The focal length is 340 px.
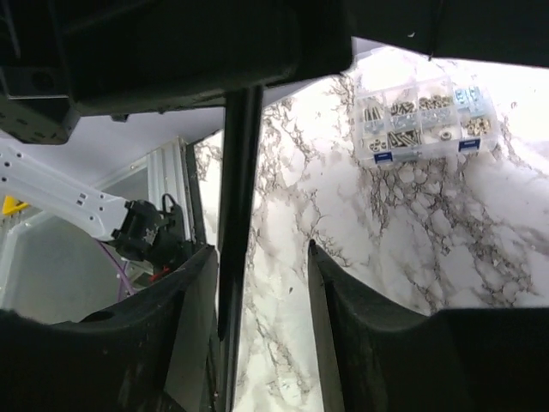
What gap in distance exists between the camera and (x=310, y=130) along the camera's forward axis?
25.36 inches

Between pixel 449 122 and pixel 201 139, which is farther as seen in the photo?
pixel 201 139

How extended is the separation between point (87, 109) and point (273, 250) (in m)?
0.466

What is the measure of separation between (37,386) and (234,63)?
0.062 metres

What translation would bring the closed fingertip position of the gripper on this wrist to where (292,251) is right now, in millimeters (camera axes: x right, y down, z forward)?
(32, 51, 391)

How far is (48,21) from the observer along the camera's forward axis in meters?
0.111

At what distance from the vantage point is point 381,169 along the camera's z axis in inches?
21.54

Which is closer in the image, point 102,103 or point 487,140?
point 102,103

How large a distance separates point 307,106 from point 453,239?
0.377 m

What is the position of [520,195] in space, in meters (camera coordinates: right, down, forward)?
(0.327, -0.017, 0.448)

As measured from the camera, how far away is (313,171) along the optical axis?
23.52 inches

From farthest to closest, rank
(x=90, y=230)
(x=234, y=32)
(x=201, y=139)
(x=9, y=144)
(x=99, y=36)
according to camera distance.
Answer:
(x=201, y=139), (x=90, y=230), (x=9, y=144), (x=99, y=36), (x=234, y=32)

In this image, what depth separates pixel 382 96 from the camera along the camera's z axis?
1.997ft

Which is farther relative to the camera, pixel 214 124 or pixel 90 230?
pixel 214 124

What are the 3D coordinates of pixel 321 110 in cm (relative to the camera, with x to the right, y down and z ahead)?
(8.7, -19.0, 65.7)

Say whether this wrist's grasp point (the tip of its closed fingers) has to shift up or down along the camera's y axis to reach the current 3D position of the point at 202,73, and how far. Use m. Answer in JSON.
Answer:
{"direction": "up", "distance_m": 0.050}

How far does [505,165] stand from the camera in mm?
473

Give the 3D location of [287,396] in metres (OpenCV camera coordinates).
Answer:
(0.015, 0.250, 0.445)

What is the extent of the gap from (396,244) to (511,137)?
0.231 m

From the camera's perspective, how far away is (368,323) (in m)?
0.066

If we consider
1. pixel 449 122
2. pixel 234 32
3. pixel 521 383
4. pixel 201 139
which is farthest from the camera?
pixel 201 139

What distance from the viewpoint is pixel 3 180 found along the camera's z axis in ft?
1.301

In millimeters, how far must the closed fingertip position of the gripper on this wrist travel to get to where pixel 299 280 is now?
378

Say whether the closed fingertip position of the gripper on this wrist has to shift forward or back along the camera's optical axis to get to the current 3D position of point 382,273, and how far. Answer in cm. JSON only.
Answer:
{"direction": "forward", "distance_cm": 32.2}

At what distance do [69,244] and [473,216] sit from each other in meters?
0.807

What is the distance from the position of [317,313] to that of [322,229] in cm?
41.9

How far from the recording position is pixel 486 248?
43.4 cm
